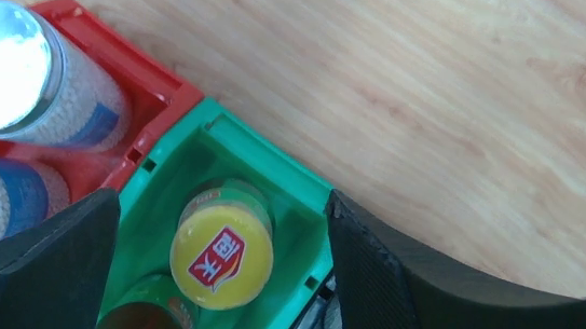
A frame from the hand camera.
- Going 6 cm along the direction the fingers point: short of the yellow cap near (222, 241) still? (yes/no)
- No
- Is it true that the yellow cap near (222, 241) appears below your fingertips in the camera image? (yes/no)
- Yes
